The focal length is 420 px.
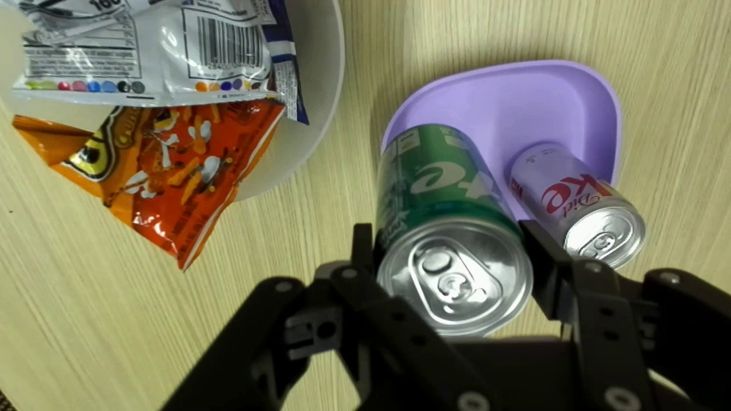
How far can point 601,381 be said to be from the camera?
73 mm

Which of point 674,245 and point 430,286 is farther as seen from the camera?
point 674,245

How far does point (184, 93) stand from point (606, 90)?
0.28 metres

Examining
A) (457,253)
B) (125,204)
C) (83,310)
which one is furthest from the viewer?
(83,310)

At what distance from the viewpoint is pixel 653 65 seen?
32.0 centimetres

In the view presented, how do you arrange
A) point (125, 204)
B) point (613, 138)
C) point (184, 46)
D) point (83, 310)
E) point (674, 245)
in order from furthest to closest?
point (83, 310) → point (674, 245) → point (613, 138) → point (125, 204) → point (184, 46)

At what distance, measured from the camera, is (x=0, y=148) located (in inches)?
13.66

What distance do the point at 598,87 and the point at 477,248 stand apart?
0.762 ft

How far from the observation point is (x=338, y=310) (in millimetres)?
113

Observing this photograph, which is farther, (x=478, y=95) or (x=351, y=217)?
(x=351, y=217)

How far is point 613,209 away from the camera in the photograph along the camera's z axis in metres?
0.26

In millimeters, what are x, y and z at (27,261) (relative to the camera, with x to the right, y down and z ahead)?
(-332, 59, 405)

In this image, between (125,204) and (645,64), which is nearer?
(125,204)

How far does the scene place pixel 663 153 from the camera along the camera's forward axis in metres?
0.36

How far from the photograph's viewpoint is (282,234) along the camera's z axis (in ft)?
1.29

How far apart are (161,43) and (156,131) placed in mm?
52

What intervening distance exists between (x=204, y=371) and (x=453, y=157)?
0.12 meters

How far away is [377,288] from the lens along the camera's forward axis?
11.1 cm

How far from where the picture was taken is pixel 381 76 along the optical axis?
32.2cm

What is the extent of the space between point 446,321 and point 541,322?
14.07 inches

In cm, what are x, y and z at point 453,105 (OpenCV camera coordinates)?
(6.7, -7.6, 33.2)

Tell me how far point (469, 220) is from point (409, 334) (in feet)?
0.20

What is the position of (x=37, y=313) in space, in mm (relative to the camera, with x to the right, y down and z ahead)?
(-350, 119, 439)
